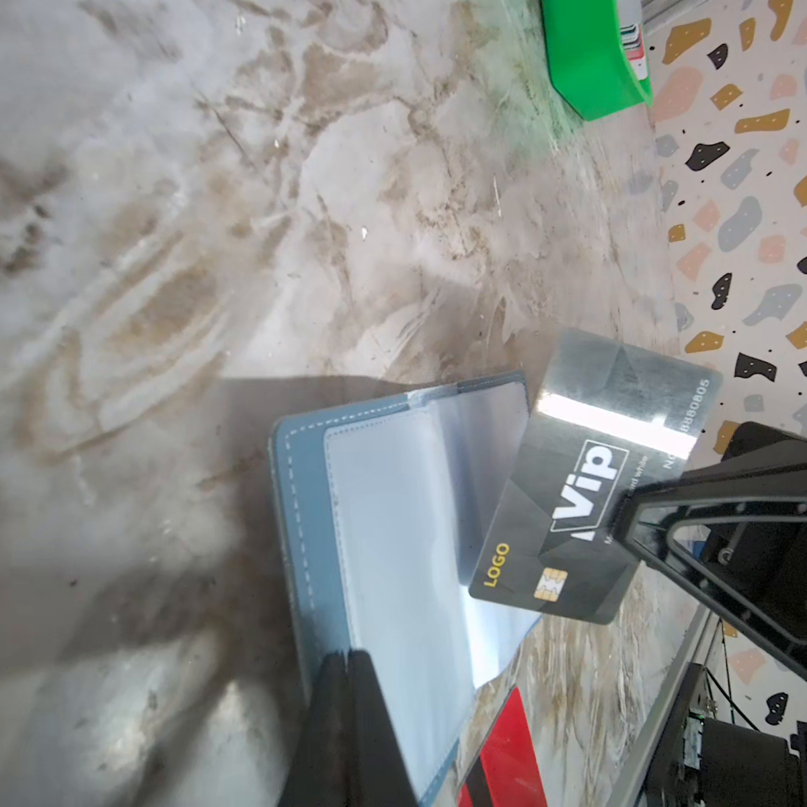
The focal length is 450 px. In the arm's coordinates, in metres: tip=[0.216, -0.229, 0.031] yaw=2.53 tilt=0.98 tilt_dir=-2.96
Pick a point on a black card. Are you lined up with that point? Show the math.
Black card: at (573, 502)
Where the gripper would land if lowered straight down: (283, 653)
Error right in the picture ≈ 0.080 m
Error up in the picture ≈ 0.033 m
Picture right, in the arm's axes = (cos(yaw), sin(yaw)) = (cos(2.53), sin(2.53)) = (-0.819, 0.574)
Picture up, in the arm's axes = (-sin(yaw), cos(yaw)) = (-0.574, -0.819)
Move = error right · picture right + error up · picture up = 0.080 · (-0.819, 0.574) + 0.033 · (-0.574, -0.819) = (-0.084, 0.019) m
Target = tip + move = (0.216, -0.229) + (-0.084, 0.019) = (0.132, -0.210) m
Length of the move = √((-0.084)² + 0.019²) = 0.086 m
Lined up (within 0.02 m)? 0.086 ≥ 0.02, so no
